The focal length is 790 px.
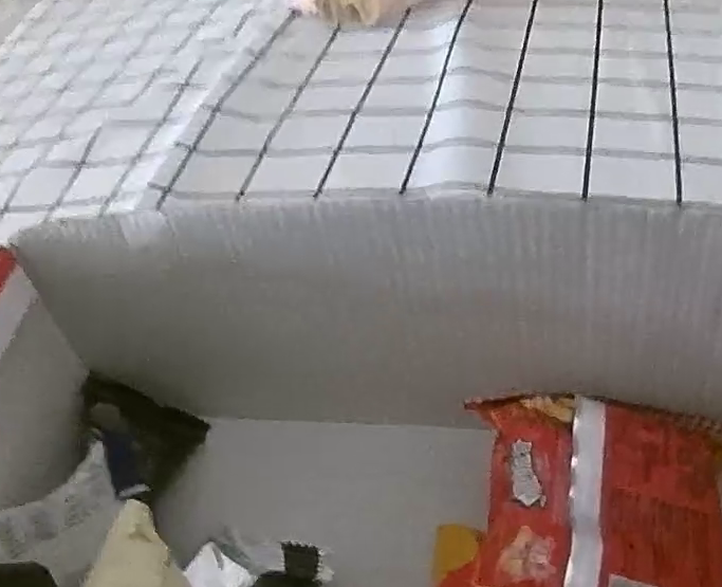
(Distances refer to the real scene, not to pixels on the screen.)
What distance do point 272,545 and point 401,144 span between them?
243 millimetres

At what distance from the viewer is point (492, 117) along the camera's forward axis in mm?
430

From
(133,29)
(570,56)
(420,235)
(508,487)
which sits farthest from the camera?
(133,29)

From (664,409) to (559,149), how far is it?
0.188m

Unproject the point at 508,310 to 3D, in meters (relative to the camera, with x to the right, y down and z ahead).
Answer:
(0.045, 0.005, 0.240)

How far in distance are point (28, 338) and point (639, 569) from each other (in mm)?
223

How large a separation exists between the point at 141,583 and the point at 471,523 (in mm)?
118

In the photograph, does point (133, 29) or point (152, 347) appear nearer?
point (152, 347)

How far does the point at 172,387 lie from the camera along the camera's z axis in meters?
0.310

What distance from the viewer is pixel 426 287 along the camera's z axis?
243 millimetres

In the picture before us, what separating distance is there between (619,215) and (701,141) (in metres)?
0.219

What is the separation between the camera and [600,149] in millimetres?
395

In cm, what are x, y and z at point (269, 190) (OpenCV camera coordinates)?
(-5.0, -5.7, 42.7)

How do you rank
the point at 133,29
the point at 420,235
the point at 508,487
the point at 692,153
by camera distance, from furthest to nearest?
the point at 133,29 > the point at 692,153 > the point at 420,235 > the point at 508,487

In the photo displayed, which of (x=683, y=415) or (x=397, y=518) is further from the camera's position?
(x=397, y=518)

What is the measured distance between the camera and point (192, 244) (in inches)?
9.95

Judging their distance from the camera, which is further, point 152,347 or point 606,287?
point 152,347

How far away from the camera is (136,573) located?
0.201 metres

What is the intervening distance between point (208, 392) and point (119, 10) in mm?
528

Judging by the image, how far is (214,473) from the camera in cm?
30.2

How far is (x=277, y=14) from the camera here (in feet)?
1.918

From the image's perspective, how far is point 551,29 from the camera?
1.635ft

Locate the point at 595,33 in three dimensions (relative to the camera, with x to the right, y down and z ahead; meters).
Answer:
(0.146, -0.177, 0.486)
